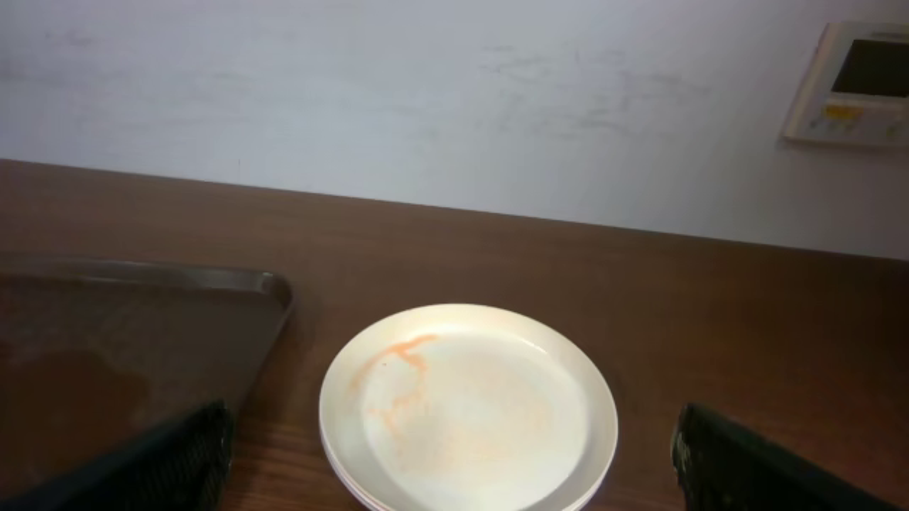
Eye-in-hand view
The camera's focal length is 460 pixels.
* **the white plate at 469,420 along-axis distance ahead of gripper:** 16cm
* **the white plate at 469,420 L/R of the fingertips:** Right
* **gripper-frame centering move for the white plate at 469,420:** Right by 1cm, down by 15cm
